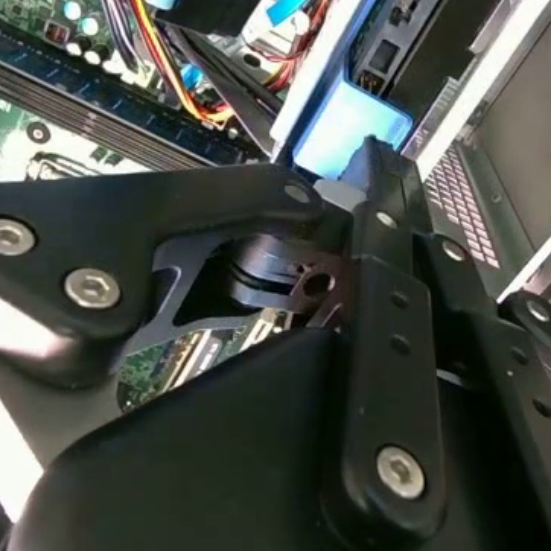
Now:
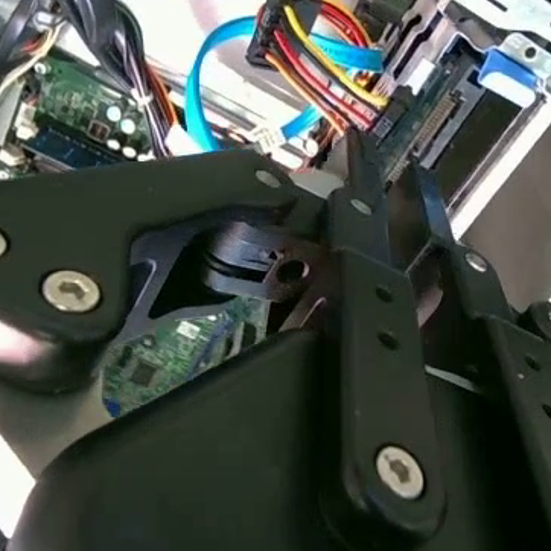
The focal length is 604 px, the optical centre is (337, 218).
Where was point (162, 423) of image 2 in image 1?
on the gripper
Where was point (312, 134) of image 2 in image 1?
[304, 9]
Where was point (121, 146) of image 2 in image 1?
[82, 51]
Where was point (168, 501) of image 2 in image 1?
on the gripper
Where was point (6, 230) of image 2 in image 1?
on the gripper
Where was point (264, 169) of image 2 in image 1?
on the gripper
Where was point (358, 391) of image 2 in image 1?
on the gripper
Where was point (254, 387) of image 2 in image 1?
on the gripper
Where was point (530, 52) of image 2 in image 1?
out of view
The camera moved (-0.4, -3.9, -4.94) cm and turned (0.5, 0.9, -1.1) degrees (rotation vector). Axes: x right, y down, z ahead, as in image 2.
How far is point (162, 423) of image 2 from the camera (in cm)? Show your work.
Same point in image 1: it moves with the camera, so can't triangulate
Estimated depth: about 6.5 cm
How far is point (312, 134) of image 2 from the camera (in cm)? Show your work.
Same point in image 1: (304, 9)
Lens distortion: small
Corrected for the turn = (304, 9) rotated by (-0.5, -0.9, 1.1) degrees = (299, 14)
Disparity in y = 14 - 134 = -120 px
Pixels from centre = 14 - 218 = -204 px
Depth = (focal length * move down - pixels from centre * move ahead) / disparity = (604 * (-3.9) - (-204) * (-4.94)) / (-120) = (-2355.6 - 1007.76) / (-120) = -3363.36 / (-120) = 28.0 cm
